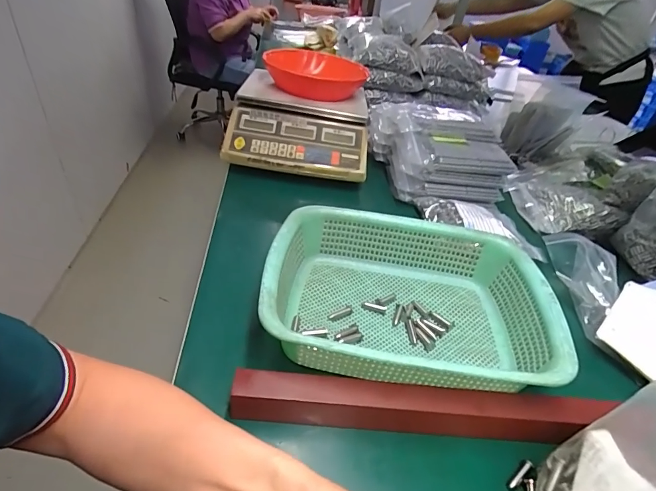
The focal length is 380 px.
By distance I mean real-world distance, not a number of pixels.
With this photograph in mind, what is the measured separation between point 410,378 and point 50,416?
11.25 inches

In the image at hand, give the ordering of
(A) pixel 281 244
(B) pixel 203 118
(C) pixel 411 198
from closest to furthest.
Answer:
(A) pixel 281 244, (C) pixel 411 198, (B) pixel 203 118

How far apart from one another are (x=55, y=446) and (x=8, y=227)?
1425 mm

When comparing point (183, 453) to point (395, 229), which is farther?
point (395, 229)

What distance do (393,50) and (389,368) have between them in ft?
2.721

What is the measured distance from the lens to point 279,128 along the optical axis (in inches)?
26.85

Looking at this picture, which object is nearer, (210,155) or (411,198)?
(411,198)

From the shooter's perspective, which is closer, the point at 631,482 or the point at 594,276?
the point at 631,482

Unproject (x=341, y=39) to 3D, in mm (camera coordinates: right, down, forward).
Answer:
(40, -613, 1131)

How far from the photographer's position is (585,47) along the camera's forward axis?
136.9 cm

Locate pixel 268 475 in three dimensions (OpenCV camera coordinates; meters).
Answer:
(-0.038, 0.146, 0.241)

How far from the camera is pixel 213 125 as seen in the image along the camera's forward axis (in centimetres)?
224.9

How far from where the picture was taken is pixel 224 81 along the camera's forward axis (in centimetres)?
190.4

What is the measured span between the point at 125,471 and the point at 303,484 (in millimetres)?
131

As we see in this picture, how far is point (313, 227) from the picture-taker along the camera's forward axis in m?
0.487

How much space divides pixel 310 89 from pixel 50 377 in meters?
0.587

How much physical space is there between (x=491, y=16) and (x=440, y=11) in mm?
231

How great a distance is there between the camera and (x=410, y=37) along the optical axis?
3.255 feet

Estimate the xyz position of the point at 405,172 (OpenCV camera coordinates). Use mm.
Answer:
(132, -125, 650)

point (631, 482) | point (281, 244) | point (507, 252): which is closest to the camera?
point (631, 482)

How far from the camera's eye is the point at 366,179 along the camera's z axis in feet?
2.278

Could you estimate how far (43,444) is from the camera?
276 mm

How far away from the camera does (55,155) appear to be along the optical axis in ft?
4.110
